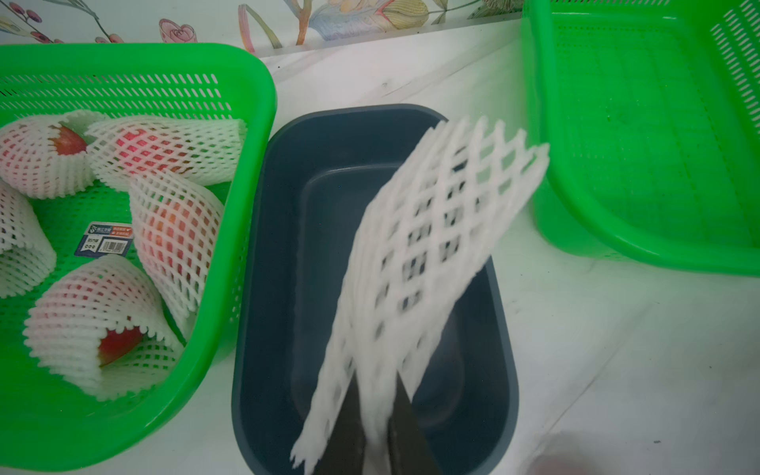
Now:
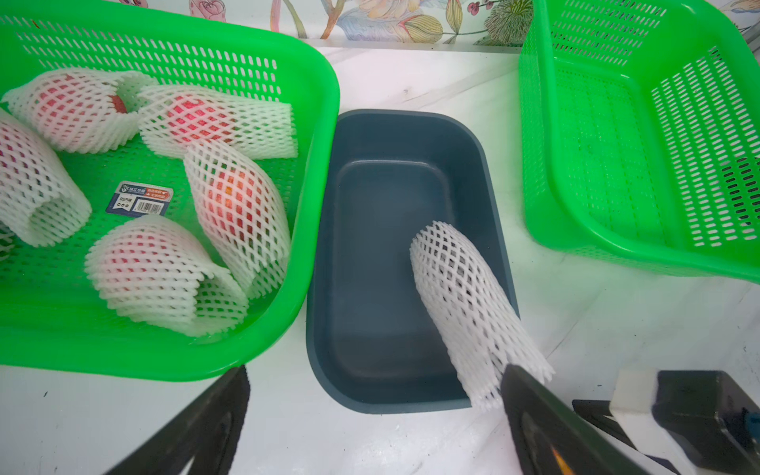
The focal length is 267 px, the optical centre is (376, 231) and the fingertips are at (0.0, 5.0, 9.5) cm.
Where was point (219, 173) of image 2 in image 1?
[154, 207]
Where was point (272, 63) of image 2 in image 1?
[211, 78]
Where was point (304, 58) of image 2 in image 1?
[240, 66]
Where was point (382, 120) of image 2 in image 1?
[341, 121]
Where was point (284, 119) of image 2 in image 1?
[232, 137]
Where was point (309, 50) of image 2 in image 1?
[244, 56]
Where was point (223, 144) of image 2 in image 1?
[169, 173]
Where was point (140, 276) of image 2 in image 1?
[54, 332]
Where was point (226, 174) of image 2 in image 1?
[160, 207]
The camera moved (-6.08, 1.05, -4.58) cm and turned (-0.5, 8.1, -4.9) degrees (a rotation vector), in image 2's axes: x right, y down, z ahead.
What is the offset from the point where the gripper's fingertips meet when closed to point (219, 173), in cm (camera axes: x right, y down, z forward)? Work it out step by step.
Match in image 1: (154, 207)
Lens distortion: small
Corrected for the turn = (154, 207) rotated by (0.5, -8.1, 4.9) degrees = (84, 178)
Parallax in x = 84 - 219 = -135 px
Pixels from centre = 84 - 376 = -292 px
Depth = (focal length * move right - pixels from centre * move ahead) / parallax = (267 * (-6.08) - (-292) * (-4.58)) / (-135) = (-1623.36 - 1337.36) / (-135) = -2960.72 / (-135) = 21.9 cm
Right of the camera ~ -13.0 cm
Down from the camera ~ -4.4 cm
From the fingertips = (right, down, depth) - fingertips = (-13.0, -4.4, 21.9) - (0.0, 5.0, 9.5) = (-13.0, -9.4, 12.4) cm
If I closed now, would that point be between the fingertips? no
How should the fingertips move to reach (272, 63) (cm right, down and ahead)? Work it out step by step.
Match in image 1: (211, 78)
Lens distortion: small
Corrected for the turn = (211, 78) rotated by (0.5, -8.1, 4.9) degrees = (168, 42)
Parallax in x = 168 - 272 = -104 px
Pixels from centre = 168 - 376 = -208 px
Depth = (focal length * move right - pixels from centre * move ahead) / parallax = (267 * (-6.08) - (-208) * (-4.58)) / (-104) = (-1623.36 - 952.64) / (-104) = -2576 / (-104) = 24.8 cm
Right of the camera ~ -9.7 cm
Down from the camera ~ -14.7 cm
From the fingertips = (right, down, depth) - fingertips = (-9.7, -14.7, 24.8) - (0.0, 5.0, 9.5) = (-9.7, -19.7, 15.3) cm
If I closed now, would that point be between the fingertips? no
